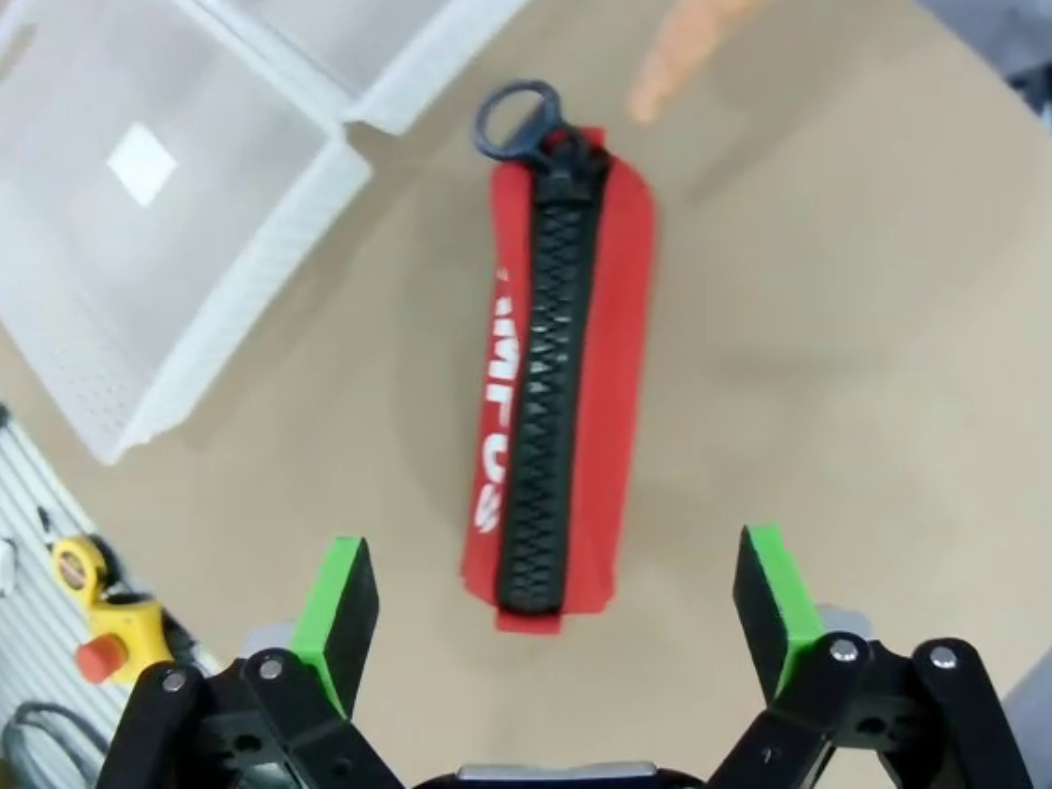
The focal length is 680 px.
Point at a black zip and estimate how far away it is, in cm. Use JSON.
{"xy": [567, 187], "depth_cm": 25.9}
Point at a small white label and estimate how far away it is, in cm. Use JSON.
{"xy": [140, 163], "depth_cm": 37.0}
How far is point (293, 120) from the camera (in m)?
0.36
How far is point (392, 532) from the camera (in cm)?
36.2
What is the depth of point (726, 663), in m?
0.35
